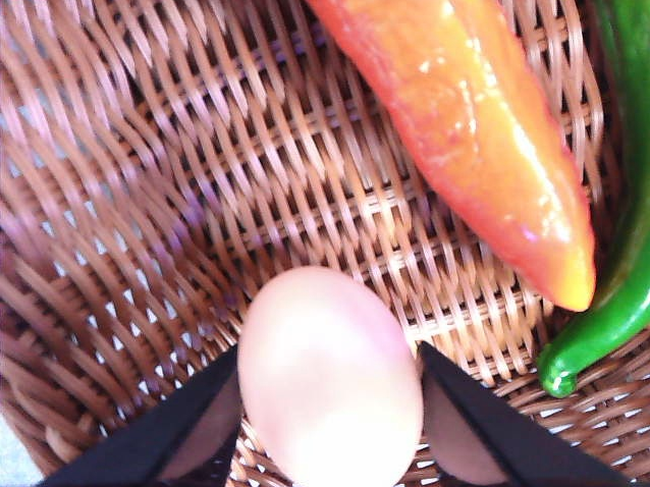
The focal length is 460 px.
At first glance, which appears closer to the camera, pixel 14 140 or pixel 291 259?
pixel 14 140

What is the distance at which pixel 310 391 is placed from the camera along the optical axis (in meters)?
0.097

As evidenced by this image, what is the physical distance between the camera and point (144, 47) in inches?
4.65

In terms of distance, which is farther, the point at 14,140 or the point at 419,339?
the point at 419,339

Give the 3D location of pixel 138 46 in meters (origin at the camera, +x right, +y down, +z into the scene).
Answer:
(-0.047, -0.049, 0.118)

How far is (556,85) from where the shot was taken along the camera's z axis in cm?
11.4

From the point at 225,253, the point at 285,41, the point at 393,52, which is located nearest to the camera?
the point at 393,52

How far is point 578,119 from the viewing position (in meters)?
0.116

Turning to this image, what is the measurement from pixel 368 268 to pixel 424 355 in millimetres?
31

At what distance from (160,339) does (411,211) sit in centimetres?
7.5

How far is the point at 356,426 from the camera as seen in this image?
95 millimetres

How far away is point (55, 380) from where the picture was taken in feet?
0.314

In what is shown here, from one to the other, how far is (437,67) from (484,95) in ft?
0.036

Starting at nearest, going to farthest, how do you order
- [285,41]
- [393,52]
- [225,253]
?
[393,52]
[285,41]
[225,253]

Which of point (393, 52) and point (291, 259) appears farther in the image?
point (291, 259)

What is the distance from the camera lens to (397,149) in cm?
12.5

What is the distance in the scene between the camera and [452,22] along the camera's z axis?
84 millimetres

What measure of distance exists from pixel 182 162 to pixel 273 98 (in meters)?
0.031

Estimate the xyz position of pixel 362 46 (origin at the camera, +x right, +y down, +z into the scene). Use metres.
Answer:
(0.007, -0.038, 0.090)

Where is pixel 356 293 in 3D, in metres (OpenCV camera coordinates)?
(0.007, 0.012, 0.109)

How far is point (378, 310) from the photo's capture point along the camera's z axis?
10.9cm

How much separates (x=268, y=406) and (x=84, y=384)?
3.9 centimetres
